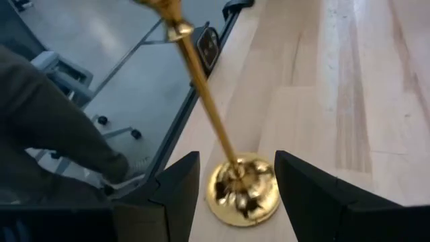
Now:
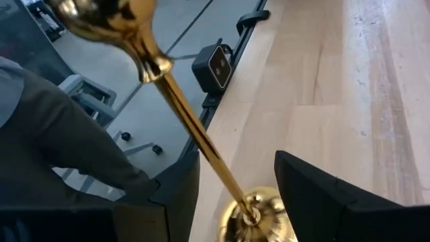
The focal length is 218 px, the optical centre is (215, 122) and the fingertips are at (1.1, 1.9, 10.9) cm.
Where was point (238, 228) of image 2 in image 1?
[226, 185]
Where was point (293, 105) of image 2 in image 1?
[274, 86]
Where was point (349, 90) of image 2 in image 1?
[321, 74]
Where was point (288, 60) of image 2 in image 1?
[270, 46]
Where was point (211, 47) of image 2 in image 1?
[200, 29]
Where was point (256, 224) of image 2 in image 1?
[240, 178]
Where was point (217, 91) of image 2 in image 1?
[205, 70]
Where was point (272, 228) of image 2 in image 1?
[252, 184]
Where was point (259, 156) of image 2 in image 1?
[242, 127]
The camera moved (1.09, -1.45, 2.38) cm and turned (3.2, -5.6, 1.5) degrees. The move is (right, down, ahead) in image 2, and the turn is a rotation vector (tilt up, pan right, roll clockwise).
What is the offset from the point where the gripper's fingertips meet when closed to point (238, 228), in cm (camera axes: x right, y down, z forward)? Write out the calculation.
Match in image 1: (226, 185)
Lens distortion: small
Corrected for the turn = (226, 185) rotated by (-3.2, 5.6, -1.5) degrees = (250, 199)
Disparity in y = 199 - 228 = -29 px
Pixels from centre = 199 - 122 = 77 px
Depth = (focal length · move down - pixels from centre · move ahead) / disparity = (218 · (-1.45) - 77 · 2.38) / (-29) = (-316.1 - 183.26) / (-29) = -499.36 / (-29) = 17.2 cm
Right of the camera = (x - centre x) · depth / focal length = (238 - 215) · 17.2 / 218 = 1.8 cm
Down from the camera = (y - centre y) · depth / focal length = (228 - 122) · 17.2 / 218 = 8.4 cm
From the fingertips = (right, down, depth) - fingertips = (1.8, 8.4, 17.2) - (1.1, 1.9, 10.9) = (0.7, 6.5, 6.3) cm
If I closed now, would that point be between the fingertips? no
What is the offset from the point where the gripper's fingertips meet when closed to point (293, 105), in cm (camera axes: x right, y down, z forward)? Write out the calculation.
Match in image 1: (274, 86)
Lens distortion: small
Corrected for the turn = (274, 86) rotated by (-3.2, 5.6, -1.5) degrees = (296, 96)
Disparity in y = 96 - 105 = -9 px, too small to triangulate
Estimated depth ≈ 23.7 cm
Right of the camera = (x - centre x) · depth / focal length = (293 - 215) · 23.7 / 218 = 8.5 cm
Down from the camera = (y - centre y) · depth / focal length = (105 - 122) · 23.7 / 218 = -1.8 cm
From the fingertips = (right, down, depth) - fingertips = (8.5, -1.8, 23.7) - (1.1, 1.9, 10.9) = (7.4, -3.7, 12.8) cm
If I closed now, would that point be between the fingertips? no
